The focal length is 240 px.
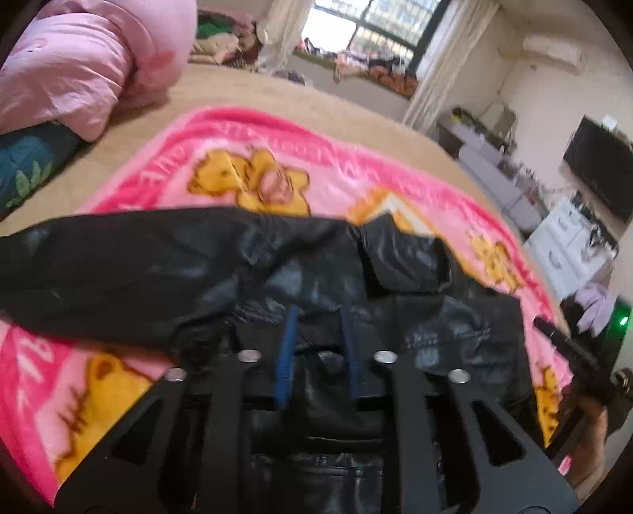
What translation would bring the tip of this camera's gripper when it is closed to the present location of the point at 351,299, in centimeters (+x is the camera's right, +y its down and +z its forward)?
(3.7, 1.6, 12.6)

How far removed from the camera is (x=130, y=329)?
13.8 centimetres

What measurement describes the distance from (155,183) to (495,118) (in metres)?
3.187

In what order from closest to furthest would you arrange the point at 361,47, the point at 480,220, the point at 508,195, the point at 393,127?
the point at 480,220, the point at 393,127, the point at 508,195, the point at 361,47

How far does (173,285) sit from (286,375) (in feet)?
0.509

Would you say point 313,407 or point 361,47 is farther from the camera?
point 361,47

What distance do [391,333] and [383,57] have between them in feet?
9.702

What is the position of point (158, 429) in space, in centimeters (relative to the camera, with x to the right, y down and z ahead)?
(-4.1, 4.7, 4.1)

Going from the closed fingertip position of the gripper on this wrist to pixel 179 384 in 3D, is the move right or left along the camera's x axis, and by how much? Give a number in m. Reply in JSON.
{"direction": "left", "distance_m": 0.043}

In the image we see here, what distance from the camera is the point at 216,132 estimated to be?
43.0 centimetres

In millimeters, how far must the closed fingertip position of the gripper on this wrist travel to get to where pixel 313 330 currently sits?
78

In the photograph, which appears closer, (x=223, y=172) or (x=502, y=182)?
(x=223, y=172)

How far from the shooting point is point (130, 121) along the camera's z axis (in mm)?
411

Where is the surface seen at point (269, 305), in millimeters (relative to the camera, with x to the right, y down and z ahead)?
(-41, 47, 208)

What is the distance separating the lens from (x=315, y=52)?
2.041 metres

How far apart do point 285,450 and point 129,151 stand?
516 millimetres

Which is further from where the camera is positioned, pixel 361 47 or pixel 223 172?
pixel 361 47

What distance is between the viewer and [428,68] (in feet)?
6.170

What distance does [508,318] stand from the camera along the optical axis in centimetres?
28.5

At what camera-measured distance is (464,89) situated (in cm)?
199.5

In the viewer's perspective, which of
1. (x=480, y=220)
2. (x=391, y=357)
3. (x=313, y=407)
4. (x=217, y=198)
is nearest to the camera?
(x=391, y=357)

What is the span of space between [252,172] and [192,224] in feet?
0.588

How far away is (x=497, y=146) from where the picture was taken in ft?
5.783

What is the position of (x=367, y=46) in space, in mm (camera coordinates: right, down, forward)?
(677, -2705, 2310)

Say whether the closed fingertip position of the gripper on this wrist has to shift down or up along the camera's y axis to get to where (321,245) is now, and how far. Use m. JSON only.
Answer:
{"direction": "up", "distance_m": 0.042}

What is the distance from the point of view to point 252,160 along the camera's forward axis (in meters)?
0.397

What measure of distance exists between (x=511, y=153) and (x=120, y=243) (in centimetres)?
277.0
